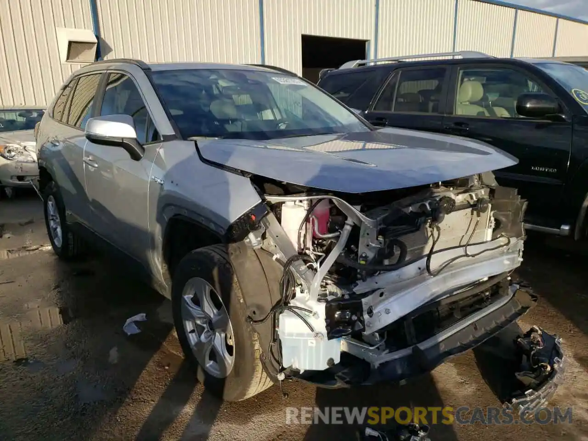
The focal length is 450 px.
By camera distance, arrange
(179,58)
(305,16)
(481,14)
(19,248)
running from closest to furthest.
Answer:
(19,248)
(179,58)
(305,16)
(481,14)

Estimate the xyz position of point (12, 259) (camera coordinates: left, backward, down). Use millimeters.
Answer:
(3292, -5301, 454)

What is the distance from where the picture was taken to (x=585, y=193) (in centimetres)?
406

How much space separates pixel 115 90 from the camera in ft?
12.1

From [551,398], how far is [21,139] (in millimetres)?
8786

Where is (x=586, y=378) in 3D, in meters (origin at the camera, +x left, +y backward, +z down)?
(-1.88, -2.91, 1.02)

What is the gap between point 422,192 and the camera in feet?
8.42

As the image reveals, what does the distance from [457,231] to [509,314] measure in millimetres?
643

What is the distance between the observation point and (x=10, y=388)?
2.91m

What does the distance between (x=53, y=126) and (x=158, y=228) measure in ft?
8.80

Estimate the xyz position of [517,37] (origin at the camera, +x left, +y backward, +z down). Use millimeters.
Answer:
(-11136, -22531, -9103)

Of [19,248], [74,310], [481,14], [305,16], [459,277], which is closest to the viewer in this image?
[459,277]

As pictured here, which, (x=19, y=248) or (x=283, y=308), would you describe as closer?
(x=283, y=308)

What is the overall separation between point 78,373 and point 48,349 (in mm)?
493

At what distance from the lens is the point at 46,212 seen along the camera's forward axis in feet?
17.2

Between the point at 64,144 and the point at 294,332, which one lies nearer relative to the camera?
the point at 294,332

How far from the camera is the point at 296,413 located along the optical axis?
8.66ft

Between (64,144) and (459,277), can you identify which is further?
(64,144)

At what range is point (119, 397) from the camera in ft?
9.17

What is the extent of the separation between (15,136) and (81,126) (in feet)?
17.4

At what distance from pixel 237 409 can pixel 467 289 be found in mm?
1536

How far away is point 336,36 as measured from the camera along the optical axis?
15992 mm

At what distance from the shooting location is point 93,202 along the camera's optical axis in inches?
149
